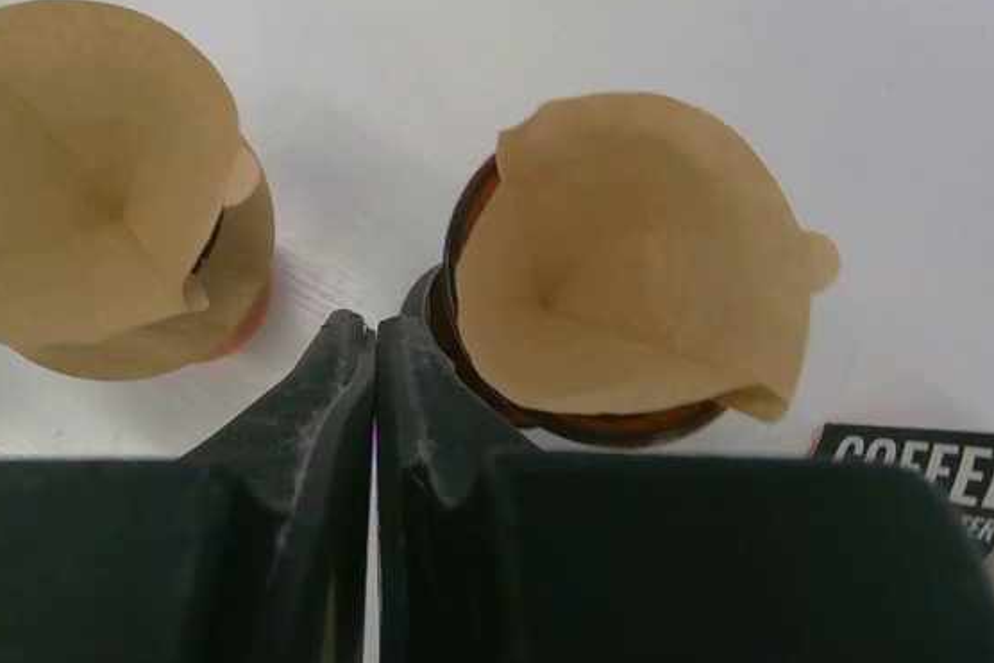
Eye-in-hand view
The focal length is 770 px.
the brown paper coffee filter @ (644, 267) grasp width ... 10.7cm
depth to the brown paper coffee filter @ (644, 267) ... 22.7cm
